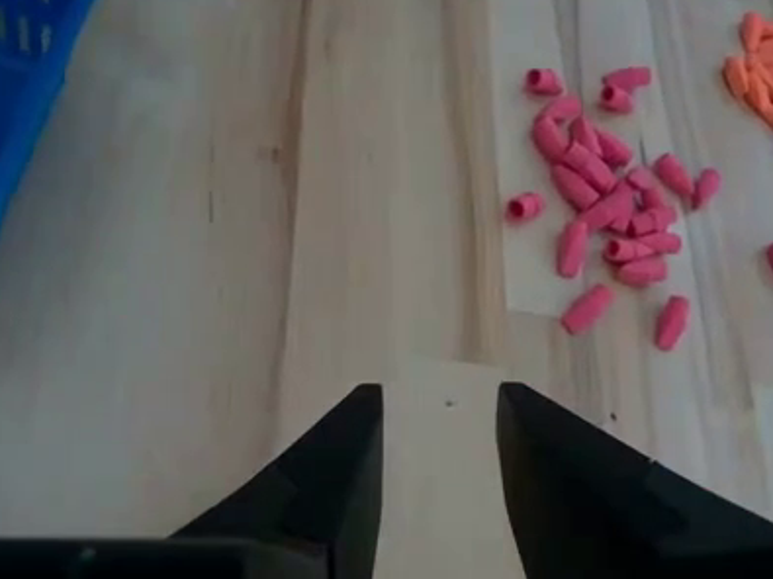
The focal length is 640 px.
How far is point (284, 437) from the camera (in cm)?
21.5
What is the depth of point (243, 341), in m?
0.221
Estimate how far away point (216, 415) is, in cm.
20.9
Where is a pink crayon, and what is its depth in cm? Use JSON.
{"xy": [570, 245], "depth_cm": 28.6}
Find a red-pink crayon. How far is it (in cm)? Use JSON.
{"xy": [593, 304], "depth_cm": 27.9}
